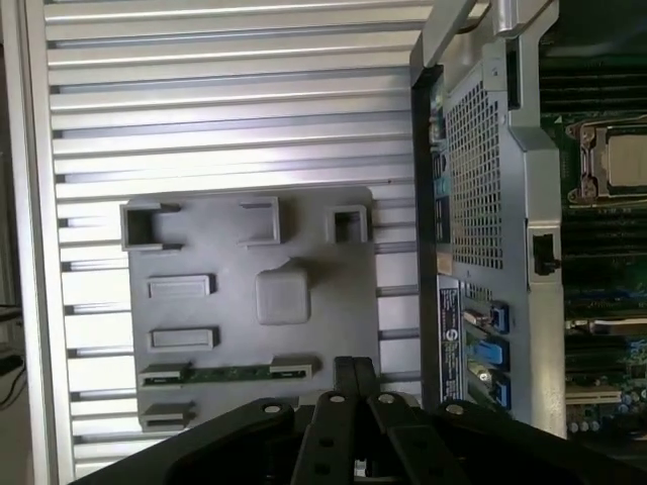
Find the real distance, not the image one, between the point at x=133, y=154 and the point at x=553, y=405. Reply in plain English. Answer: roughly 36.6 centimeters
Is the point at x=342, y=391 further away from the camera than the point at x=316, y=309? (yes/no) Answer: no
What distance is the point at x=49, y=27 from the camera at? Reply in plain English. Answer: Close to 35.8 centimeters.
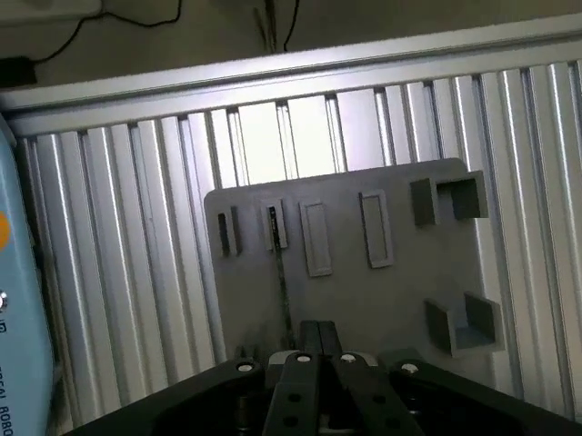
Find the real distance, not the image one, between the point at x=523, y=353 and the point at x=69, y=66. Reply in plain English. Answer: roughly 136.8 centimeters
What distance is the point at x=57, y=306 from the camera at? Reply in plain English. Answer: Close to 28.2 centimeters.
